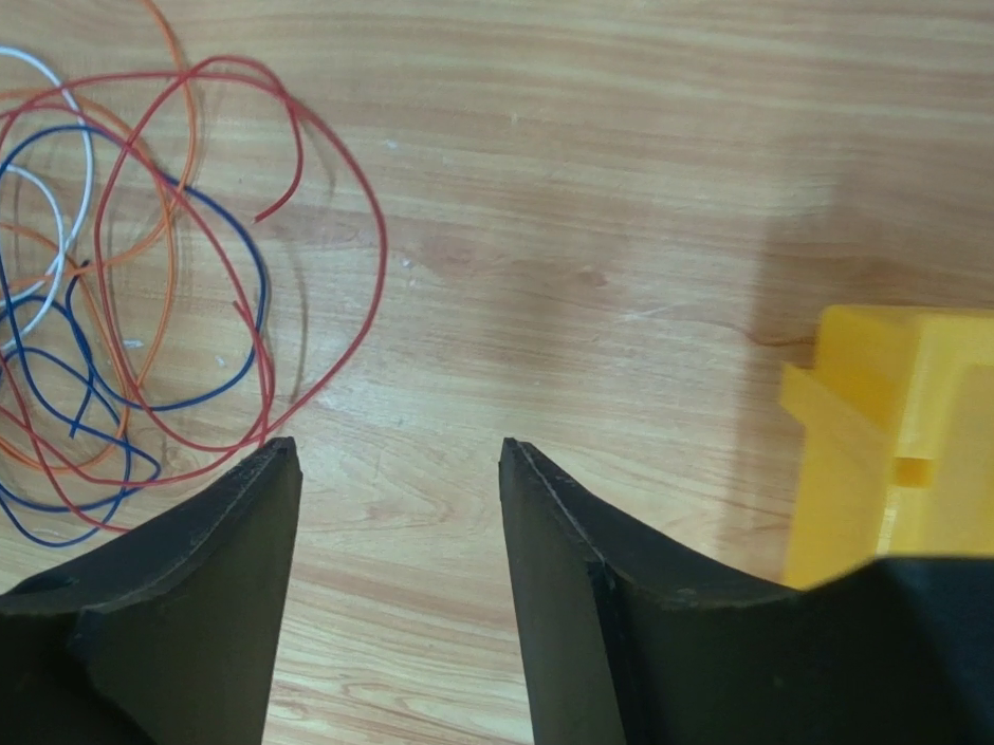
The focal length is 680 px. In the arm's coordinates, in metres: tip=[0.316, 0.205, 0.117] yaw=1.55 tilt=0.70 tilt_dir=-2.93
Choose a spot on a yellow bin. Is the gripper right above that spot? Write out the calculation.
Yellow bin: at (938, 399)
Going straight down, the gripper lands at: (455, 368)
Offset right in the image ≈ 0.114 m
Offset up in the image ≈ 0.011 m (measured parallel to the ground, though from here the point appears below the landing spot)
Image right, in the arm's axes = (cos(yaw), sin(yaw)) = (cos(1.55), sin(1.55)) = (0.021, 1.000)
Image up, in the arm's axes = (-sin(yaw), cos(yaw)) = (-1.000, 0.021)
Move = offset right × image right + offset up × image up = 0.114 × (0.021, 1.000) + 0.011 × (-1.000, 0.021) = (-0.009, 0.114) m
Target = tip + move = (0.316, 0.205) + (-0.009, 0.114) = (0.307, 0.319) m
Distance to move = √((-0.009)² + 0.114²) = 0.114 m
Lined up (within 0.02 m)? 0.114 ≥ 0.02, so no
